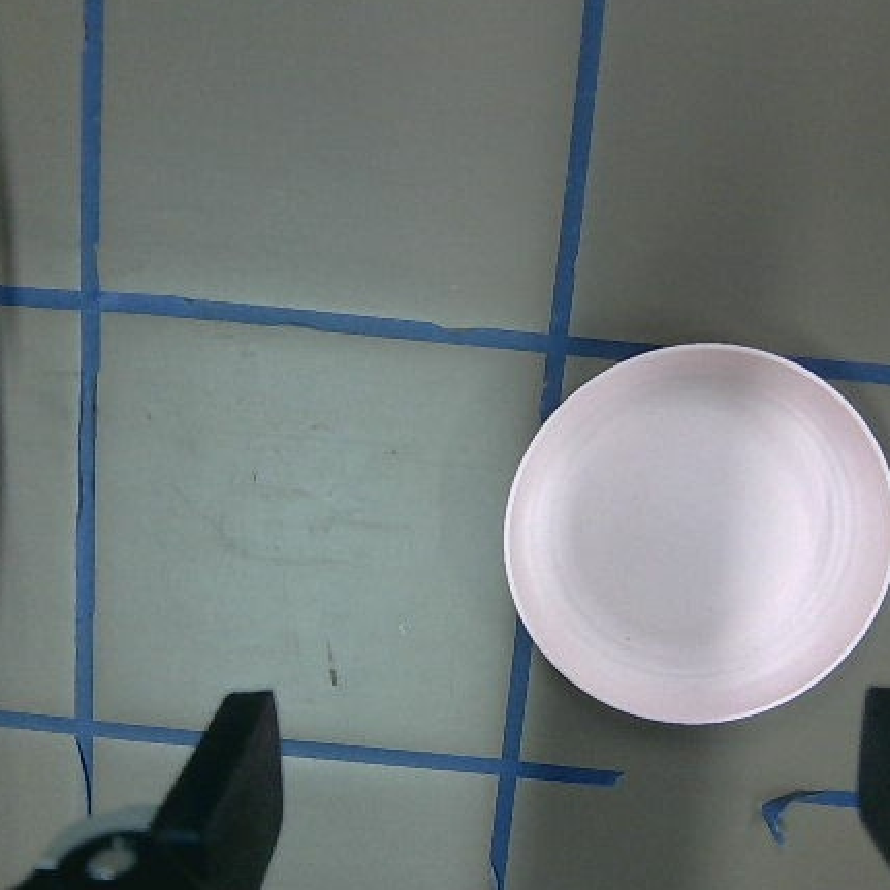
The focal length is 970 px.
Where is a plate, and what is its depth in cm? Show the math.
Pixel: (703, 513)
Edge pixels: (561, 673), (839, 395)
Apparent size = √((839 − 561)² + (673 − 395)²) = 393 px
Actual size ≈ 19.6 cm
Distance = focal length × actual size ÷ apparent size = 970 × 19.6 ÷ 393 = 48.4 cm
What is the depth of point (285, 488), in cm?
50.9
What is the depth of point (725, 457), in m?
0.497
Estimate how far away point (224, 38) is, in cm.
46.3
